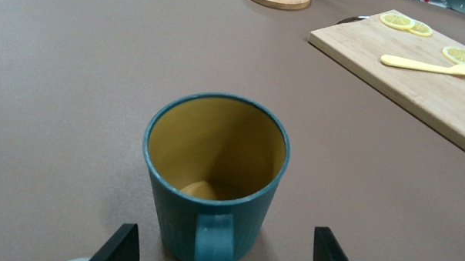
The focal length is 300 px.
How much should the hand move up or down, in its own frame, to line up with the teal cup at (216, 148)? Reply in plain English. In the gripper's frame, the vertical correction needed to align with the teal cup at (216, 148) is 4.1cm up.
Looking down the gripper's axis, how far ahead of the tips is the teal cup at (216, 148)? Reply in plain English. In the pointing direction, the distance still to close between the jaws and the teal cup at (216, 148) is 7.2cm.
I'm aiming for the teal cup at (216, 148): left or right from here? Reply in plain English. The teal cup at (216, 148) is positioned to the gripper's left.
